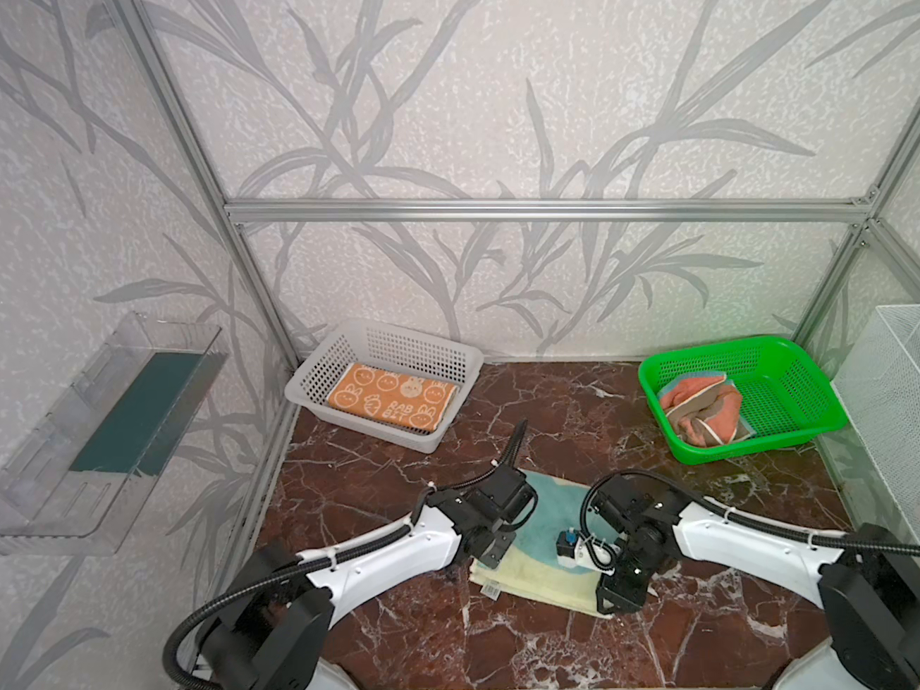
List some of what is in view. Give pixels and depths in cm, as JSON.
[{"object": "white wire mesh basket", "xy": [916, 384], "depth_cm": 71.7}, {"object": "green plastic basket", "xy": [787, 398], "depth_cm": 115.9}]
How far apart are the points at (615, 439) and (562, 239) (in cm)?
42.8
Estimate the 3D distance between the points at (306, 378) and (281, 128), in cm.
46.6
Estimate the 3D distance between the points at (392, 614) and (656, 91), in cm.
96.2
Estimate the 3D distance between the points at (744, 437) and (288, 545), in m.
0.924
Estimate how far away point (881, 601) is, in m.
0.452
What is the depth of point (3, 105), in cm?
57.4
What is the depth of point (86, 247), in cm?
68.6
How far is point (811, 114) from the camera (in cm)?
86.8
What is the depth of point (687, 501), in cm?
63.7
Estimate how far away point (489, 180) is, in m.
0.947
